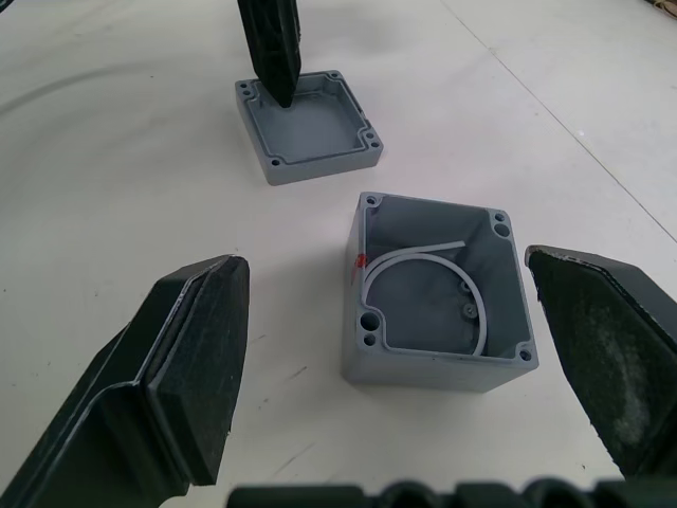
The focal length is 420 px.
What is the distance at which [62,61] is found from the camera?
0.26 m

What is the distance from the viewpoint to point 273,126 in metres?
0.25

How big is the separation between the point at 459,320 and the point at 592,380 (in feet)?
0.40

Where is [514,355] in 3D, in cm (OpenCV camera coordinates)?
(6.4, 3.8, 15.1)

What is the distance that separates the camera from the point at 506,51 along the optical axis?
359 millimetres

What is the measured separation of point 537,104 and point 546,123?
22 millimetres

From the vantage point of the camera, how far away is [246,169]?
236mm

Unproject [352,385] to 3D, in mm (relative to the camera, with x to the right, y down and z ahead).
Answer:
(6, 58, 180)

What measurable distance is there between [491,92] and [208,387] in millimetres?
320

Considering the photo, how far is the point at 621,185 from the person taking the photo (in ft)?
0.95

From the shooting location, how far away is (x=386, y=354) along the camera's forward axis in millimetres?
143

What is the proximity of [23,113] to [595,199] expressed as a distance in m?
0.35

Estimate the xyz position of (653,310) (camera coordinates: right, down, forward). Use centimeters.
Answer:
(4.9, 0.9, 6.5)

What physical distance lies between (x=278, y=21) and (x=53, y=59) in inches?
6.03

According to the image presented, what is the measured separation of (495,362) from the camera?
5.87 inches

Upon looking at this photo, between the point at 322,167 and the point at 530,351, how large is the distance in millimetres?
145

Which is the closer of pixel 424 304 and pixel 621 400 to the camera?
pixel 621 400

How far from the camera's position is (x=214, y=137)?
0.803 feet

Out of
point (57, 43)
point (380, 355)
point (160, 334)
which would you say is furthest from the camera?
point (57, 43)

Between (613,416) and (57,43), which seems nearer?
(613,416)

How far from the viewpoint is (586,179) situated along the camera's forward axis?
28.4 centimetres

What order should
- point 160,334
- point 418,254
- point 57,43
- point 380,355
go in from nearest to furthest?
point 160,334
point 380,355
point 418,254
point 57,43

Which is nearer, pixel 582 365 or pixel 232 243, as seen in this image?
pixel 582 365
